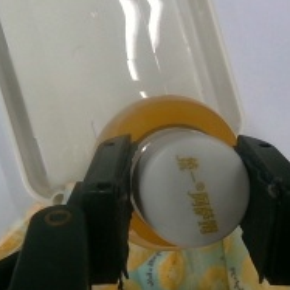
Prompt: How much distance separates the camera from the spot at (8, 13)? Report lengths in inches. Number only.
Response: 12

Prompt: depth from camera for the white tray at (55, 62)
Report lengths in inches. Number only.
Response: 12

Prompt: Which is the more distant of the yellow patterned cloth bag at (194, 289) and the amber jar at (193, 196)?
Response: yellow patterned cloth bag

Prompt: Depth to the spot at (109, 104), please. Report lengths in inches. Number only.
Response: 13

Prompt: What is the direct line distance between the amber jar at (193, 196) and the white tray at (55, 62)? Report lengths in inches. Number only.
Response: 10

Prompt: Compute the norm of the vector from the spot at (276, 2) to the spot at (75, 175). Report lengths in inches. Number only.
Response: 11

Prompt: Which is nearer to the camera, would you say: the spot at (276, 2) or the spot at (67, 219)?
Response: spot at (67, 219)

